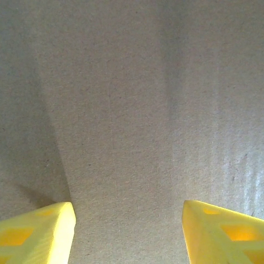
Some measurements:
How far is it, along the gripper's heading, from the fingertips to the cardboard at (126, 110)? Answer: about 7.2 centimeters
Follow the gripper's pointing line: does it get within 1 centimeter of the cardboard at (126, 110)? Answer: no
